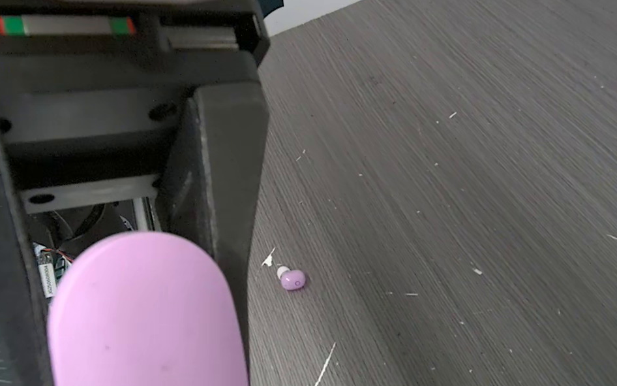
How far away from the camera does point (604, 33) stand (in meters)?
0.540

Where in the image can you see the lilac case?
(147, 379)

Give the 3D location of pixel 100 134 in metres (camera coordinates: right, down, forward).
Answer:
(-0.055, -0.014, 0.110)

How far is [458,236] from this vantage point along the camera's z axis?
0.399 m

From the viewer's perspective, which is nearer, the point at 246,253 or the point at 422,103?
the point at 246,253

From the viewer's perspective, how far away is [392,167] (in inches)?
17.96

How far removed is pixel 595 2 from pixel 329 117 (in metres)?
0.337

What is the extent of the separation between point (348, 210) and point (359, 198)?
17mm

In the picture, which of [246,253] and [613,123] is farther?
[613,123]

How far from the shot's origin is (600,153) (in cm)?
43.8

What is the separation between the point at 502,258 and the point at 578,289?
0.182ft

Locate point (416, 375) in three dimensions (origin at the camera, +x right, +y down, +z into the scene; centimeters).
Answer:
(7.8, 12.9, 32.9)

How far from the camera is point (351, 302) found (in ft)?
1.216

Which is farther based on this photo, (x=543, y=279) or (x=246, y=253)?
(x=543, y=279)

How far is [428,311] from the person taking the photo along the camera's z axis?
14.12 inches

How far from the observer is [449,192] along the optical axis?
0.429 m

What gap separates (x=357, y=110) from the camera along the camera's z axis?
513 mm

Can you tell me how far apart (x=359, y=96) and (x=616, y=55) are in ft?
0.867
